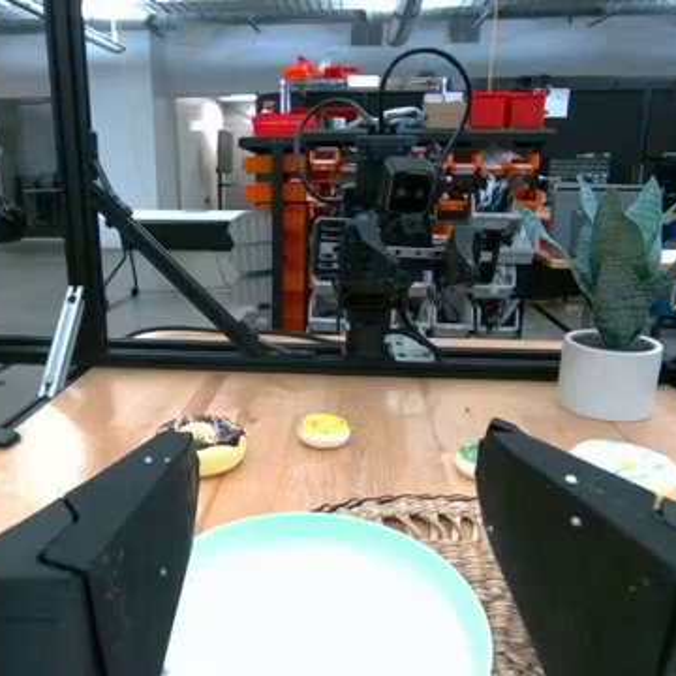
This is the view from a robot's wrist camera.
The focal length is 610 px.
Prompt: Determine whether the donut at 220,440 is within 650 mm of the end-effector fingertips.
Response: yes

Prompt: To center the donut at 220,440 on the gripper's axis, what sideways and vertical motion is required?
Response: left by 61 mm and down by 203 mm

